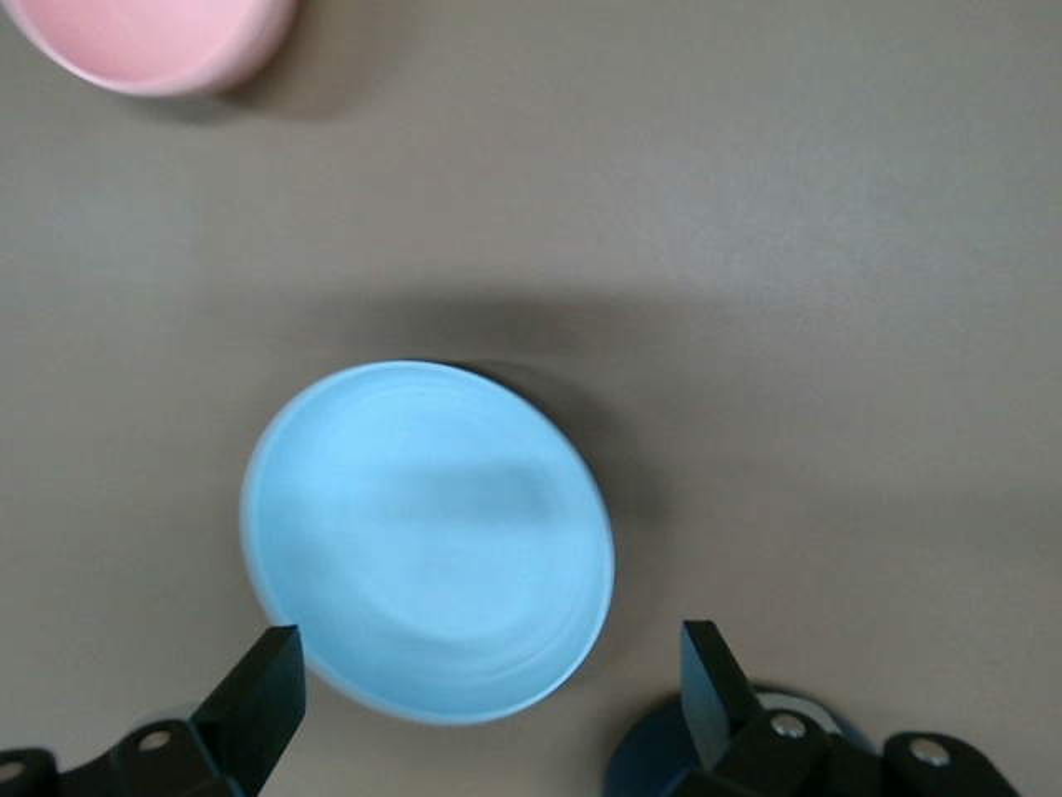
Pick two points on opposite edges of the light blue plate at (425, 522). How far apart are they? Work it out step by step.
True size ~ 19.7 cm
Opposite edges: (306, 390), (551, 690)
Size in the image = sqrt((551 - 306)**2 + (690 - 390)**2) = 387 px
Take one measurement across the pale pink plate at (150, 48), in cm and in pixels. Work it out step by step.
True size ~ 10.5 cm
Opposite edges: (38, 48), (276, 48)
Size in the image = 276 - 38 = 238 px
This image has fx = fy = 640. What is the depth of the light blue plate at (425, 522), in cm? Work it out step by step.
Depth = focal length * true size / size in the image = 640 * 19.7 / 387 = 32.6 cm
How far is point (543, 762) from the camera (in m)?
0.37
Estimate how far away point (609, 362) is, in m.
0.32
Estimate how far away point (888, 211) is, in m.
0.28
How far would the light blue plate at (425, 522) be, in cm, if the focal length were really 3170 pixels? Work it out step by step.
Depth = focal length * true size / size in the image = 3170 * 19.7 / 387 = 161.4 cm
